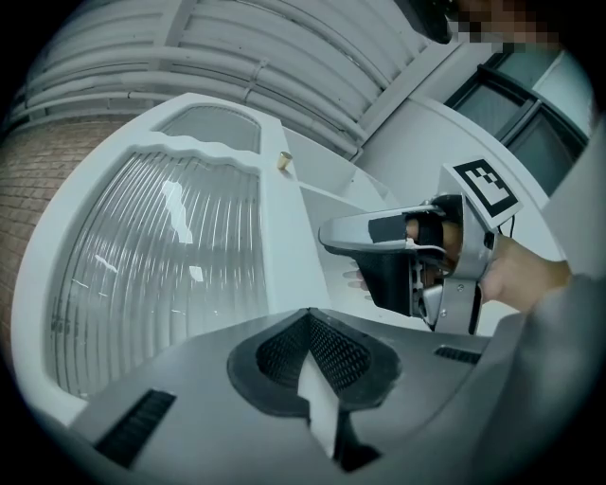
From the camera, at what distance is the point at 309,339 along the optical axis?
98 mm

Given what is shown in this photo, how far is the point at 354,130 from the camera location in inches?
35.62

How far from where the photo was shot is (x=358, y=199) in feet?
1.88

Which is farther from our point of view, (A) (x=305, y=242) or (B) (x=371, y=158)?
(B) (x=371, y=158)

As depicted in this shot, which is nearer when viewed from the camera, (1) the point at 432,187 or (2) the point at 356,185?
(2) the point at 356,185

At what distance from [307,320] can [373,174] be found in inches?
55.40

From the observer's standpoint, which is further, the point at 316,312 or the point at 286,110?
the point at 286,110

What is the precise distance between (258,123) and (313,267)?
0.35 meters

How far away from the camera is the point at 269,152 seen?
20.7 cm

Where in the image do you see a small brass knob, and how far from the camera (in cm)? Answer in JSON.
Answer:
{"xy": [283, 160], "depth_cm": 18.7}

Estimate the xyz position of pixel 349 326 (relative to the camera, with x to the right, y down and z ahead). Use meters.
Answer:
(0.026, 0.050, 0.076)

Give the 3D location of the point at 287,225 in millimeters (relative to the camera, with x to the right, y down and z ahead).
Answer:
(-20, -17, 150)

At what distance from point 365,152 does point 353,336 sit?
161.1cm

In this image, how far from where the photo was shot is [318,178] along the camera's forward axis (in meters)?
0.59

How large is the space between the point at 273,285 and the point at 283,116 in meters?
1.08

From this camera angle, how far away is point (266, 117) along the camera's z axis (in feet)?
1.02

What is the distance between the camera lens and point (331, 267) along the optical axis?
509 mm

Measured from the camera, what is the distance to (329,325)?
3.14 inches

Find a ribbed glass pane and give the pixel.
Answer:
(160,276)
